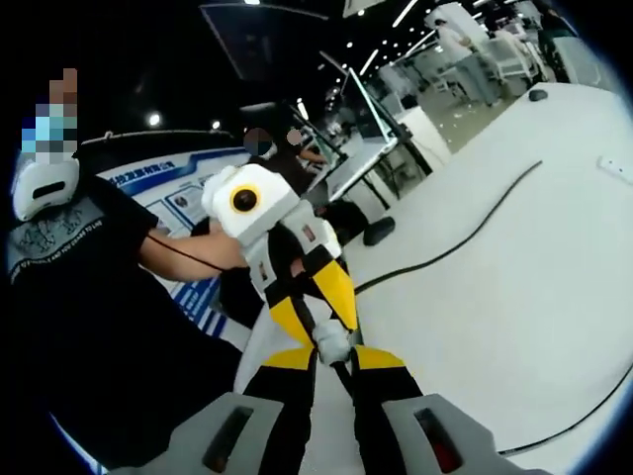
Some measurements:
Looking at the gland at <332, 341> and the surface at <364, 153>, the camera sits closer to the gland at <332, 341>.
Looking at the surface at <500, 305> and the surface at <408, 360>, the camera sits closer to the surface at <500, 305>.
Looking at the surface at <420, 97> and the surface at <249, 183>, the camera sits closer to the surface at <249, 183>.
Looking at the surface at <442, 124> and the surface at <200, 175>, the camera sits closer to the surface at <200, 175>.
The distance of the gland at <332, 341> from the surface at <200, 175> is about 2.72 m.
